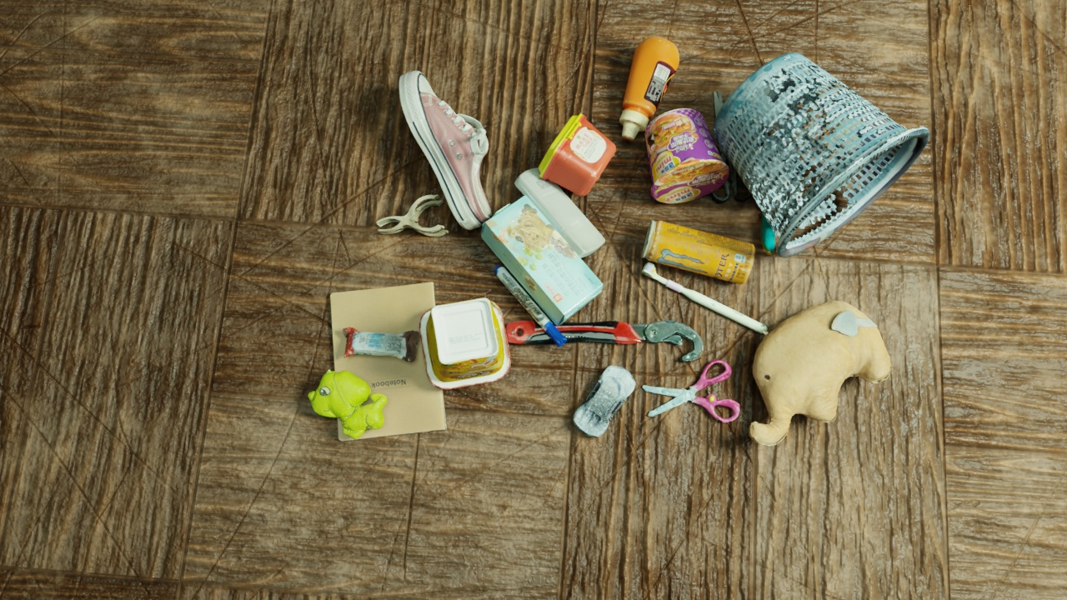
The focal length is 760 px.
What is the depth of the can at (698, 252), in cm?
105.5
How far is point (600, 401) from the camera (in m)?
1.015
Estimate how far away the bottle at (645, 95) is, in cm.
110.5
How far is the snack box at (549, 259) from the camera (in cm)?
105.3
